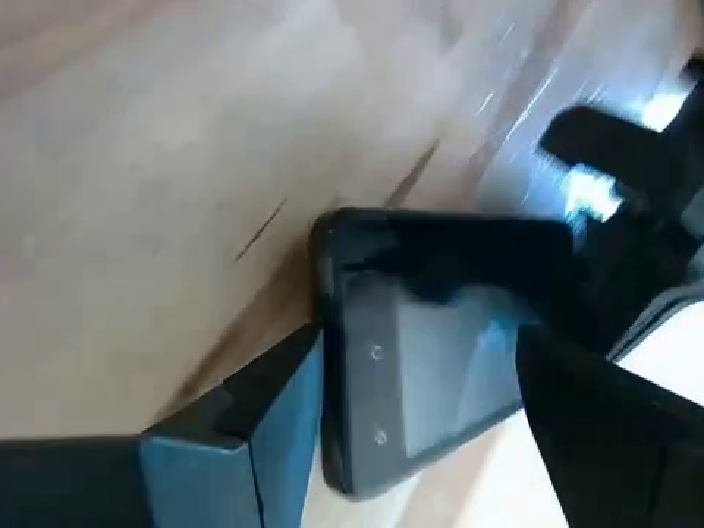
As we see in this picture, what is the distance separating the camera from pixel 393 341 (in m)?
0.140

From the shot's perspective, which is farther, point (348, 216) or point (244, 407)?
point (348, 216)

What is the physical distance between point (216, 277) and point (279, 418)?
0.064 metres

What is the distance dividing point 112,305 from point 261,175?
5.1 cm

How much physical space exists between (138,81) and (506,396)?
0.155 m

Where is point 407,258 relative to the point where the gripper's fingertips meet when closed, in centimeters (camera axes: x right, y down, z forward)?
(-0.2, -2.0, 3.7)

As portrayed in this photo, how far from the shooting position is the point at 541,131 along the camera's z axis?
0.705ft

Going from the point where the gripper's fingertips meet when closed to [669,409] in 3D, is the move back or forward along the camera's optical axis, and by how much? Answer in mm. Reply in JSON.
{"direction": "back", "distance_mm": 45}

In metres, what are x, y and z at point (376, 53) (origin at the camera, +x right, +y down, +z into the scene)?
(0.008, -0.071, 0.159)

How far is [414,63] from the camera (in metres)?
0.169

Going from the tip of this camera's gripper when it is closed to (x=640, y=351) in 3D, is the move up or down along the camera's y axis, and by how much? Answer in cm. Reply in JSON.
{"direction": "down", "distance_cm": 3.4}

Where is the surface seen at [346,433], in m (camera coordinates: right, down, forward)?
(-0.001, 0.047, 0.131)

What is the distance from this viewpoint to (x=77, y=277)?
110 millimetres

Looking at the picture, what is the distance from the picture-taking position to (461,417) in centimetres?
15.9

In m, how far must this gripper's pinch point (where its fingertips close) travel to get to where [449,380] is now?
0.053

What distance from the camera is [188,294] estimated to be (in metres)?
0.124

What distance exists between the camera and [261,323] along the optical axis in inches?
5.31

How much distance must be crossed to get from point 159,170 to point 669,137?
0.144 m

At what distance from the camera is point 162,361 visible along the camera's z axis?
0.120 m

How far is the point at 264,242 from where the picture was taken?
0.136 meters

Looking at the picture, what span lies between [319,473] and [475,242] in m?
0.091

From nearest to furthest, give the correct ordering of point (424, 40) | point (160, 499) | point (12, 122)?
point (160, 499), point (12, 122), point (424, 40)

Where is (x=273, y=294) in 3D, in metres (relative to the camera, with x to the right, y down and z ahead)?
(-0.022, 0.009, 0.137)

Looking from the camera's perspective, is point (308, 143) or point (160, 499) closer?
point (160, 499)

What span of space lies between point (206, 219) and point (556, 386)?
93 mm

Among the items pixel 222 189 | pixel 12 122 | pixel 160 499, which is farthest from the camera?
pixel 222 189

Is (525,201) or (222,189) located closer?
(222,189)
